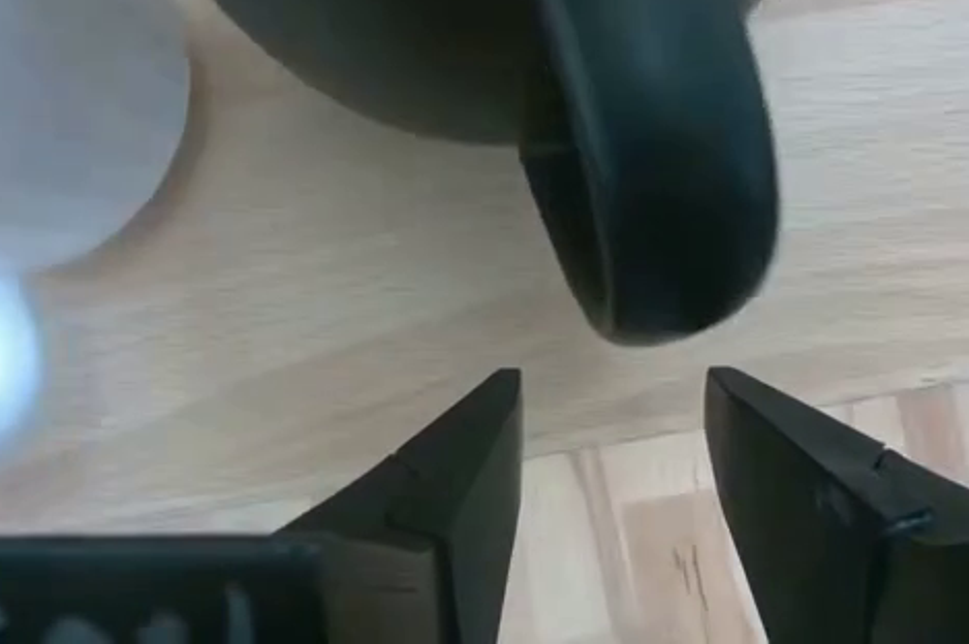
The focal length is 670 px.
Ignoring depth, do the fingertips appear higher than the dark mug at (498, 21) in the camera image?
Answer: No.
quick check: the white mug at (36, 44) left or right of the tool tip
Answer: Relative to the gripper, the white mug at (36, 44) is on the left.
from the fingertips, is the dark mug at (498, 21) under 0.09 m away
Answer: yes
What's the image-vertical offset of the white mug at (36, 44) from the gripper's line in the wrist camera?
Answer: The up/down move of the end effector in its own frame that lines it up with the white mug at (36, 44) is 0.053 m up.
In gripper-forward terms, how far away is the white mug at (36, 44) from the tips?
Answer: The white mug at (36, 44) lies ahead of the gripper tips, along the gripper axis, by 0.006 m.
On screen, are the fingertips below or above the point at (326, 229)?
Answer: The fingertips appear below the point at (326, 229) in the photo.
